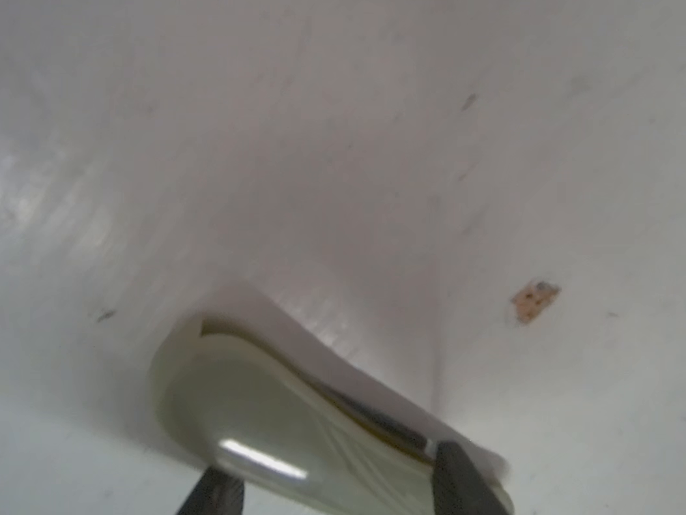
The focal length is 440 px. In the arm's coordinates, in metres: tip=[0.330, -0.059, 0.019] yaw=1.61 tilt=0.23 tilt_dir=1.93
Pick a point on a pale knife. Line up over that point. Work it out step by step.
Pale knife: pixel (264, 408)
Where the gripper would land: (304, 442)
Gap right in the image ~ -0.008 m
Gap up in the image ~ 0.017 m
Image right, in the arm's axes = (cos(yaw), sin(yaw)) = (cos(1.61), sin(1.61)) = (-0.039, 0.999)
Image up, in the arm's axes = (-sin(yaw), cos(yaw)) = (-0.999, -0.039)
Move = gap right * image right + gap up * image up = -0.008 * (-0.039, 0.999) + 0.017 * (-0.999, -0.039) = (-0.017, -0.009) m
Goal = tip + move = (0.330, -0.059) + (-0.017, -0.009) = (0.313, -0.068) m
Distance to move = sqrt((-0.017)**2 + (-0.009)**2) = 0.019 m
Lined up before the move (within 0.02 m)? 0.019 < 0.02, so yes
